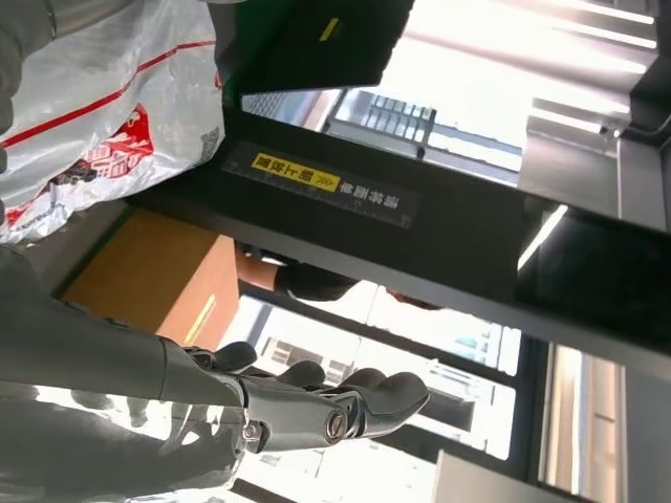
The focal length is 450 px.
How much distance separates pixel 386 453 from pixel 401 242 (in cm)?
255.6

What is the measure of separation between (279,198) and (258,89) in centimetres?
33.9

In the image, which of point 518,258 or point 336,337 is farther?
point 336,337

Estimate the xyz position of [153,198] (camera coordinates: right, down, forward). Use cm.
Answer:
(-18.8, -5.5, 45.5)

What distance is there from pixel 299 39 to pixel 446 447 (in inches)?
99.26

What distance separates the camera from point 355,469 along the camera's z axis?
2623 mm

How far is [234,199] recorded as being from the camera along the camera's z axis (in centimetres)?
44.8

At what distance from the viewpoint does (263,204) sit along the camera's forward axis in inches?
17.60

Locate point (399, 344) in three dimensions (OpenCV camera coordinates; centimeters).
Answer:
(43.6, 63.7, 312.0)

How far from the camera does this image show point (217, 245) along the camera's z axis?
538 mm

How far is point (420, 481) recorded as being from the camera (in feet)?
8.576

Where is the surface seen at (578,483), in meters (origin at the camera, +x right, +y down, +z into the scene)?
(1.322, 1.271, 2.515)

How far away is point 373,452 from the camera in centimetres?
268.0

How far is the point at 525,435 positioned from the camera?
270.2 centimetres

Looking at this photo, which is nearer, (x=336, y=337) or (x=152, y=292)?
(x=152, y=292)

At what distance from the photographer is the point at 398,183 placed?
0.468 meters

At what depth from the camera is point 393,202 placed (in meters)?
0.457

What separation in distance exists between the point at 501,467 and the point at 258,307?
1.852 meters

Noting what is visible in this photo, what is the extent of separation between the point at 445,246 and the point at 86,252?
0.358m

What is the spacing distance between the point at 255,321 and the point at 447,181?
290.9cm

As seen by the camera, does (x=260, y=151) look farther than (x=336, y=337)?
No
